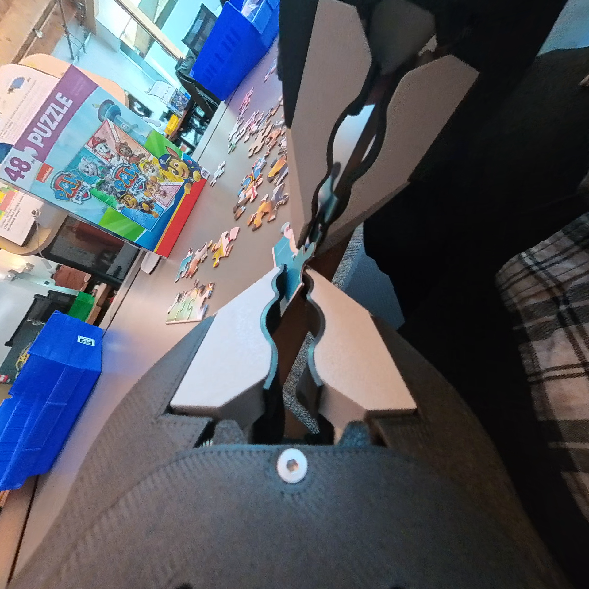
- depth reading for the grey table near (204, 229): 0.337 m.
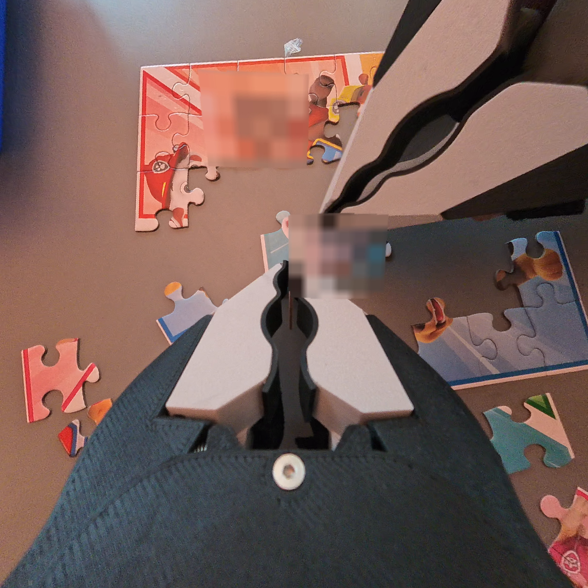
- depth reading for pixel (179, 206): 0.160 m.
